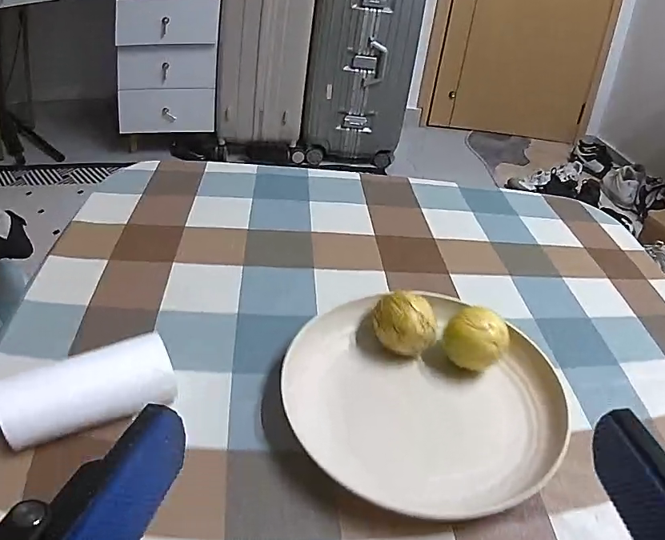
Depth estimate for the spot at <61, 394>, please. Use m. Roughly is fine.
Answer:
0.32 m
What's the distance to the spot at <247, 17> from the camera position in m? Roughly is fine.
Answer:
1.54 m
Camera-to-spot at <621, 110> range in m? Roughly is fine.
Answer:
2.51 m
